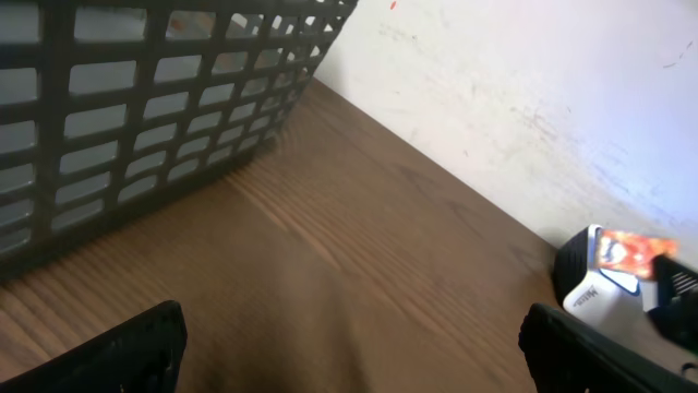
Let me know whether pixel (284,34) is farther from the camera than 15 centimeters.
Yes.
